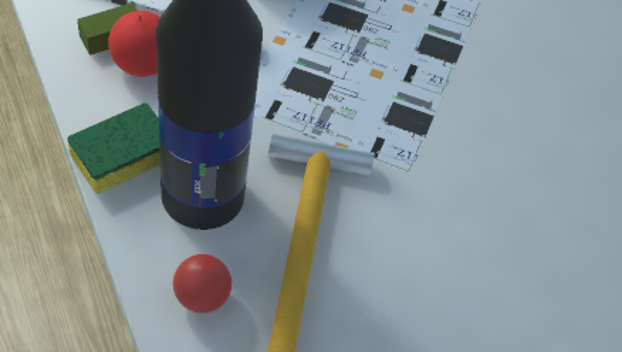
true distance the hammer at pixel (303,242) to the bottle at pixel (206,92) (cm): 20.9
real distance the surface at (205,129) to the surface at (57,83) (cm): 30.4
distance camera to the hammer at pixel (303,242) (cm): 82.4
